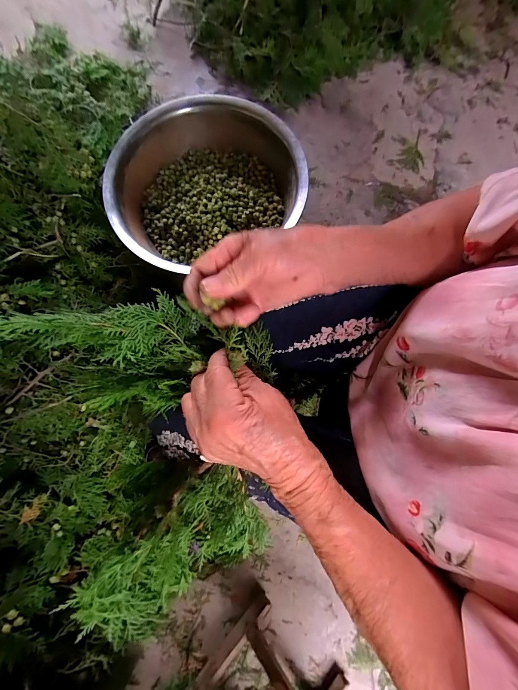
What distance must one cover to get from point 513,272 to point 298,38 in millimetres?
1040

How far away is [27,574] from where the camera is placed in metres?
0.534

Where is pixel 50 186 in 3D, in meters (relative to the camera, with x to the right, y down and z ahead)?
(-0.423, -0.322, 0.633)

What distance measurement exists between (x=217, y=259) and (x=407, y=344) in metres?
0.184

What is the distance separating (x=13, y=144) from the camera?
63.2 cm

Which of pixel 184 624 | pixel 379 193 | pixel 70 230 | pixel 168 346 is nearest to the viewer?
pixel 168 346

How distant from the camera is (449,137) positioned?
0.878 metres

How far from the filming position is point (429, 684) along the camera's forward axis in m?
0.190

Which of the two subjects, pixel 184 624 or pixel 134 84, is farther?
pixel 134 84

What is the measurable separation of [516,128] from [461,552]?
3.935 feet

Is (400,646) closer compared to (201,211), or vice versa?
(400,646)

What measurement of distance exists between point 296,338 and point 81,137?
75.4cm

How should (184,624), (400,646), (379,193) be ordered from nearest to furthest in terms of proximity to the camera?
1. (400,646)
2. (184,624)
3. (379,193)

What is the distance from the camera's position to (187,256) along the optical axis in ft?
2.524

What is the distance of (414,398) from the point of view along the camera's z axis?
26.7 centimetres

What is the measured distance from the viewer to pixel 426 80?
0.918 m

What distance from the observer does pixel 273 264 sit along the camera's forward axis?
25.1cm

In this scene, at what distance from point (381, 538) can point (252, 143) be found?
2.803 feet

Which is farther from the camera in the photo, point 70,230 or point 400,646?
point 70,230

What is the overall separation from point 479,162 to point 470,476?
3.252 feet

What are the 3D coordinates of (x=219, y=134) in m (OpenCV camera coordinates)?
(-0.099, -0.529, 0.784)

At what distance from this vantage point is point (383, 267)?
0.929ft

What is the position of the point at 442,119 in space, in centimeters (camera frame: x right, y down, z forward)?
(52.9, -65.1, 90.1)
